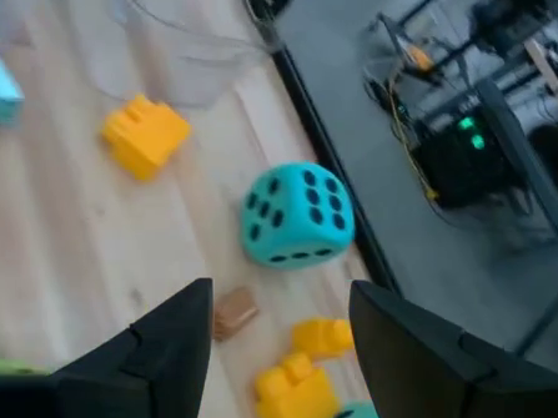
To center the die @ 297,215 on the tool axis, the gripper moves 35 millimetres to the right and 58 millimetres down.
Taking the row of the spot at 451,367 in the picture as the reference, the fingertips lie above it.
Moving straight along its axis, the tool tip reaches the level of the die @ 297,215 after 234 millimetres.
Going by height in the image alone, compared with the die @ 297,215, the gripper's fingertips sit lower.
